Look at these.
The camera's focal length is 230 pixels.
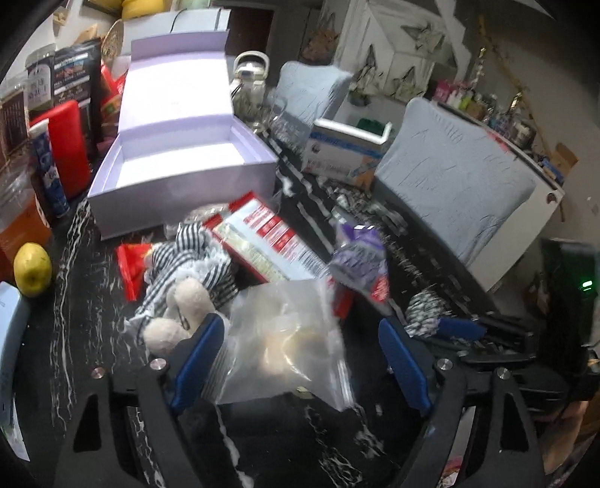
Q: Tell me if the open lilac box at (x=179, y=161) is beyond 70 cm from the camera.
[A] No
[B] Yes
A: A
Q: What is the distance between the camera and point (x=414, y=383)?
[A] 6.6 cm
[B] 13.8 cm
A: A
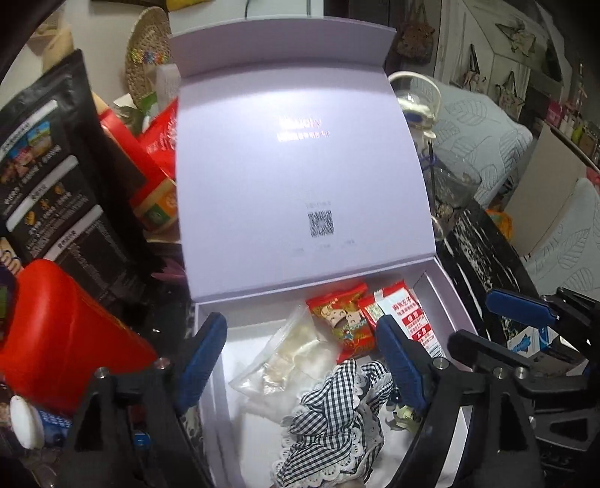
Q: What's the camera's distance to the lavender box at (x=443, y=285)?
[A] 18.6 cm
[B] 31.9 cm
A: A
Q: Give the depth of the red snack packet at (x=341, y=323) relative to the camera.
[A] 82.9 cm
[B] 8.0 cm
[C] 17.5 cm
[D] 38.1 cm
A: C
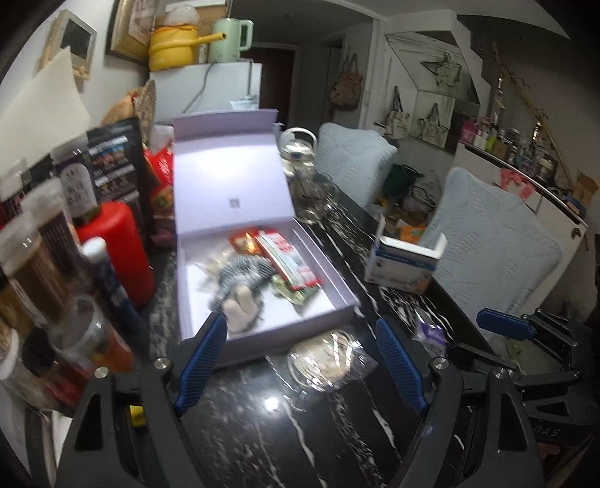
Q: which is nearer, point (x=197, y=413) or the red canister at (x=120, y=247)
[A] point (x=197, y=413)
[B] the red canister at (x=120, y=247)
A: A
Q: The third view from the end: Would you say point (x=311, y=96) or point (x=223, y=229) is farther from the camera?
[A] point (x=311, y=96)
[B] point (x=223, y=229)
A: A
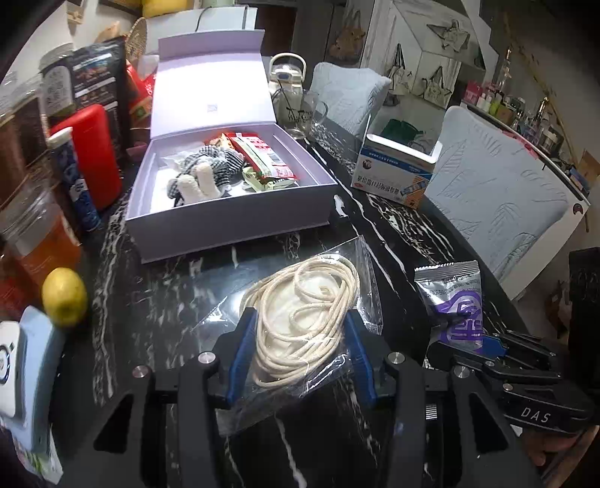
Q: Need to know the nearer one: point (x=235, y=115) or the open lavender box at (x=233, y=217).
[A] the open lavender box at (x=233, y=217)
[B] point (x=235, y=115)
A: A
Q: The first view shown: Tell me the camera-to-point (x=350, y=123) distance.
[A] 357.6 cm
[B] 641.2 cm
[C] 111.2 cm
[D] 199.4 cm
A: D
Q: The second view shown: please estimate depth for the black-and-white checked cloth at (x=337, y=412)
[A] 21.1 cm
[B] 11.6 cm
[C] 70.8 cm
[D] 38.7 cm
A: B
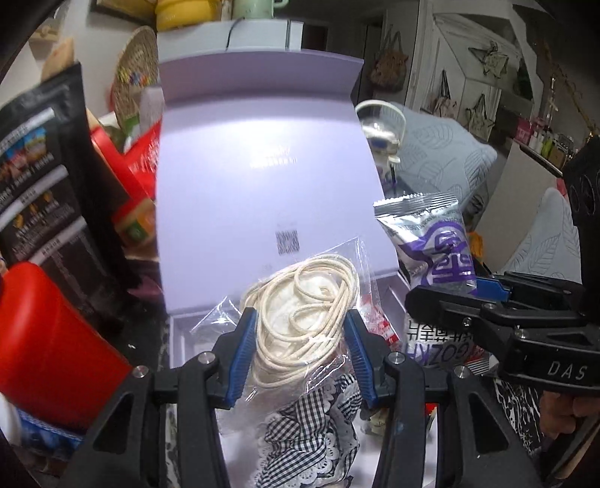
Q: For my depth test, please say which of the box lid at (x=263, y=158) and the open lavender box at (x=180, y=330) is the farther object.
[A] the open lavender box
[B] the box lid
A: B
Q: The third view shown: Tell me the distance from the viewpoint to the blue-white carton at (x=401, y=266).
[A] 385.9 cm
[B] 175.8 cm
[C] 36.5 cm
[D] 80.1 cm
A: C
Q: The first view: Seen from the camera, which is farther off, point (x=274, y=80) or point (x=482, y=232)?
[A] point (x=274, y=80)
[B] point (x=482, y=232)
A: A
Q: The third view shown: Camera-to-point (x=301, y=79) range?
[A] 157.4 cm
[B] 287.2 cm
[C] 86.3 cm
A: B
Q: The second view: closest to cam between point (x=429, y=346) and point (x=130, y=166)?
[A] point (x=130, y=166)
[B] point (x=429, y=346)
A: A
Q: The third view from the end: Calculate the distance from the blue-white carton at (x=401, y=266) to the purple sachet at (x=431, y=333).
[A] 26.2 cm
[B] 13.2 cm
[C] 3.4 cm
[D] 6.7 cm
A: B
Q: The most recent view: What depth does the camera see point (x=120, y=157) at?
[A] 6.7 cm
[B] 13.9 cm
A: B
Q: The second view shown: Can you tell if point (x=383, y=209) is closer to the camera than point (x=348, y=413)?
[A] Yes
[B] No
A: B
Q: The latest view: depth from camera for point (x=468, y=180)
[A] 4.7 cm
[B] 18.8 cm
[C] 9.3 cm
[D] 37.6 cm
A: D
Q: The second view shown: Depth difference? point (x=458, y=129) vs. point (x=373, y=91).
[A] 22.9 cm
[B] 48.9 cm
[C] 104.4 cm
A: A
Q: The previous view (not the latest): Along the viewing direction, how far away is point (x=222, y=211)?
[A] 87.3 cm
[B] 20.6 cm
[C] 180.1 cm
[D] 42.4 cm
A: B
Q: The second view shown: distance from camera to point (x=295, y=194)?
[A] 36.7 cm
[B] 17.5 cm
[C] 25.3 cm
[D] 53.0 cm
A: B
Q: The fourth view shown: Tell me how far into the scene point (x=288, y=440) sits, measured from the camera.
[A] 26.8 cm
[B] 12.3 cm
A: B
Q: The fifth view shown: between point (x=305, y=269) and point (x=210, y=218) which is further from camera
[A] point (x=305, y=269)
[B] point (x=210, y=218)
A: B
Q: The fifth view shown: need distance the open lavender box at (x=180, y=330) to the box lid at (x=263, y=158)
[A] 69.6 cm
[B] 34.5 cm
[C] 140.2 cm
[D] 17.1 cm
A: D
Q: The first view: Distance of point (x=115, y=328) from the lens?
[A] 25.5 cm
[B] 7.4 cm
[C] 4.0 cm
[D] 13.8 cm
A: D
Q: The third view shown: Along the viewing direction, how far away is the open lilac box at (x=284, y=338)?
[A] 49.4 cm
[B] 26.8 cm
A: B
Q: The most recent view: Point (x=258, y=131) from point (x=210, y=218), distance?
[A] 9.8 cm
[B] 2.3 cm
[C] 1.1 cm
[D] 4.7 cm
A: A
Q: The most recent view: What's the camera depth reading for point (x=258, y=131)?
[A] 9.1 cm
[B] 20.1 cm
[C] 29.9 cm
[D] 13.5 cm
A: B
